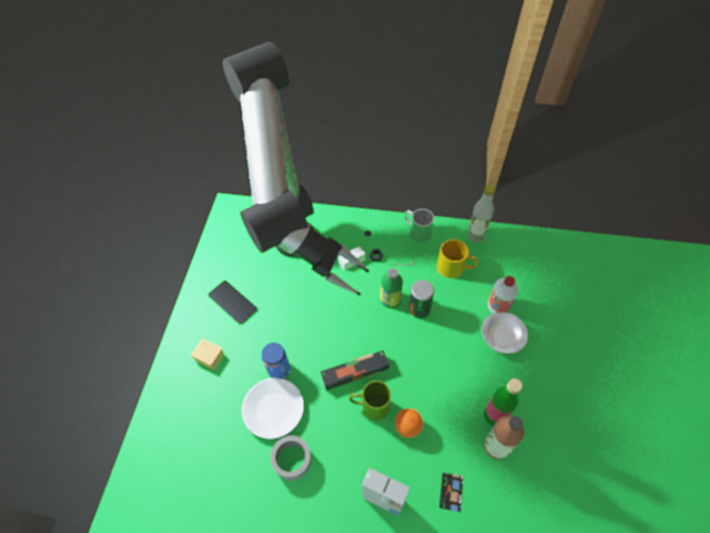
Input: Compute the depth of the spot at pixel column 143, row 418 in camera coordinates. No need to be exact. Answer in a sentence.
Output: The spot at pixel column 143, row 418 sits about 1.4 m away.
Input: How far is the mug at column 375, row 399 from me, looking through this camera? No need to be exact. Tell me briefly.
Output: About 1.4 m.
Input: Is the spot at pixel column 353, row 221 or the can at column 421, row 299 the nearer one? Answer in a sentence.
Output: The can at column 421, row 299 is nearer the lens.
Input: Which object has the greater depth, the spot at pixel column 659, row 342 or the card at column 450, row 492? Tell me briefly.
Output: the spot at pixel column 659, row 342
